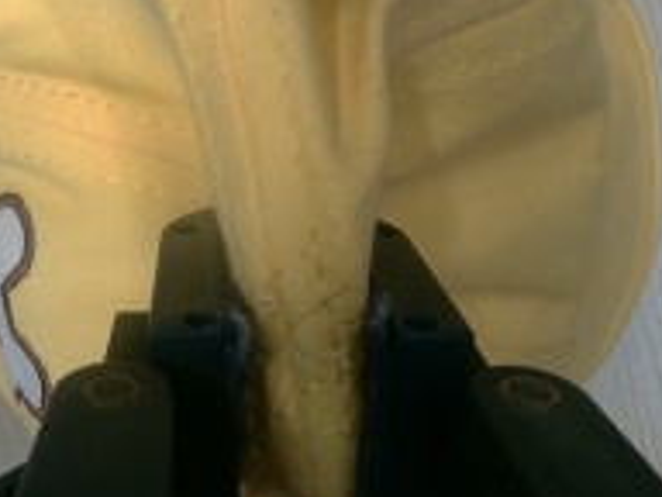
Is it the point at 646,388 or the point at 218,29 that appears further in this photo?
the point at 646,388

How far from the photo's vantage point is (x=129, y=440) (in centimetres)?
6.4

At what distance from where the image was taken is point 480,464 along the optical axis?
0.07 meters

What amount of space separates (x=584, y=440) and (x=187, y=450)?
3.9 cm

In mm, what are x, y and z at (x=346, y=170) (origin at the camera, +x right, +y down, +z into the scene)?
(1, -9, 85)

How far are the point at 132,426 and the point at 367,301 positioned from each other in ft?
0.11

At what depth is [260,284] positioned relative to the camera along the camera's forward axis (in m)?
0.08

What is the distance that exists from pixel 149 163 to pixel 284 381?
4.2cm

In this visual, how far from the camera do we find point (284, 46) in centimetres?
8.0

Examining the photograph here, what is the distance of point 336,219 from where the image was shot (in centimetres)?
8.4

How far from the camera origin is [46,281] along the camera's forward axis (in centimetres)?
12.1

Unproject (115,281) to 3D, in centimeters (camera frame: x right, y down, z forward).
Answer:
(-3.5, 0.5, 11.8)

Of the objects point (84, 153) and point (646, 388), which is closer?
point (84, 153)

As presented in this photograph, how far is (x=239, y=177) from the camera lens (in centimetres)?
8.2

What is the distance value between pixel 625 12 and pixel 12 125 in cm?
20.4

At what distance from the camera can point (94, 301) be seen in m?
0.12

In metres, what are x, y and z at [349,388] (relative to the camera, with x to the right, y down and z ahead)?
(0.002, 0.016, 0.088)

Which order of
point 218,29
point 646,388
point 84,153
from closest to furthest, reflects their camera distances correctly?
1. point 218,29
2. point 84,153
3. point 646,388

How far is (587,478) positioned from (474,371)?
0.02m

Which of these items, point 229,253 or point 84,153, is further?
point 84,153

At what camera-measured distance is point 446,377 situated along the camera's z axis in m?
0.08

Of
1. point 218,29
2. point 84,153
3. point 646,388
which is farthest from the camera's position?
point 646,388

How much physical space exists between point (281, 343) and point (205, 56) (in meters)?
0.03
